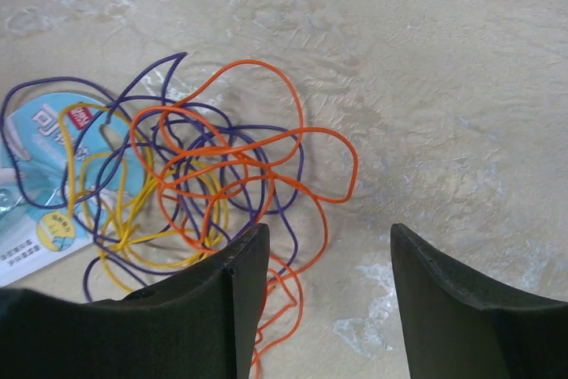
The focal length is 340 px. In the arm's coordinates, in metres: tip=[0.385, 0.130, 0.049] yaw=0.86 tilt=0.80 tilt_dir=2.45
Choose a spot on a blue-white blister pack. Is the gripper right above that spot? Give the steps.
Blue-white blister pack: pixel (37, 236)
Where the gripper would land: (331, 215)
Offset right in the picture ≈ -0.165 m
Offset up in the picture ≈ -0.012 m
Picture right, in the arm's axes = (cos(yaw), sin(yaw)) = (cos(0.86), sin(0.86)) = (0.652, 0.758)
Picture up, in the arm's axes = (-sin(yaw), cos(yaw)) = (-0.758, 0.652)
Move = offset right × picture right + offset up × picture up = -0.165 × (0.652, 0.758) + (-0.012) × (-0.758, 0.652) = (-0.098, -0.133) m
Goal = tip + move = (0.385, 0.130) + (-0.098, -0.133) = (0.287, -0.003) m
Length of the move = √((-0.098)² + (-0.133)²) = 0.165 m
Lined up (within 0.02 m)? 0.165 ≥ 0.02, so no
